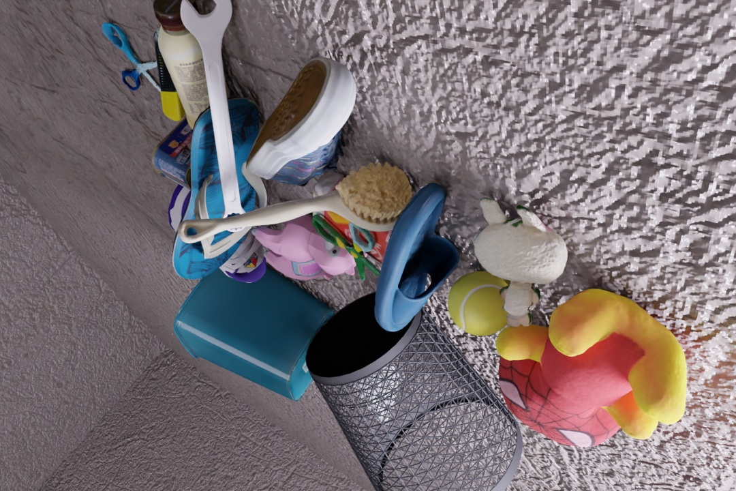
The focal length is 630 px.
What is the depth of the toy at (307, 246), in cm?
82.3
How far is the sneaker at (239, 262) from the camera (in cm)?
91.4
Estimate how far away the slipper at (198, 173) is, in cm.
76.1
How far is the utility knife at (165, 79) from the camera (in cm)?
75.4
